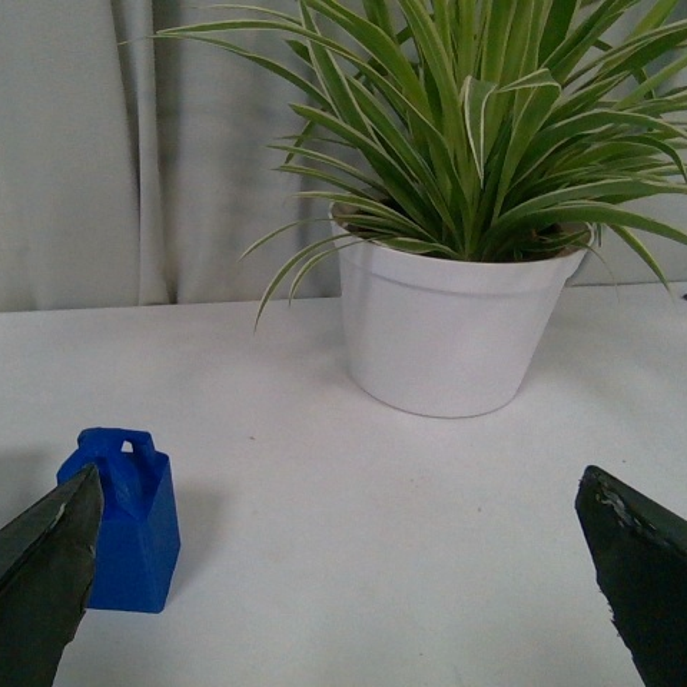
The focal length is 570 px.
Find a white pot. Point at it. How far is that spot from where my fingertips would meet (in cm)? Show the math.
Where the fingertips would meet: at (325, 478), depth: about 10.0 cm
White pot: at (452, 322), depth: about 36.9 cm
Ahead = object depth - fingertip depth = 36.9 - 10.0 = 26.9 cm
Right of the fingertips: about 10.3 cm
Down from the fingertips: about -4.0 cm
Straight-line distance = sqrt(ahead^2 + right^2 + down^2) = sqrt(26.9^2 + 10.3^2 + (-4.0)^2) = 29.1 cm
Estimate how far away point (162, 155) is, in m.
0.496
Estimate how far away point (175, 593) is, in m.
0.295
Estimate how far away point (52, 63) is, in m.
0.438
